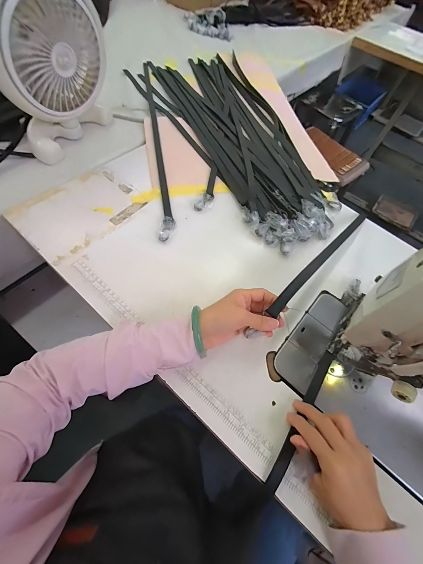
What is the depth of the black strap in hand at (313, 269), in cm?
41.5
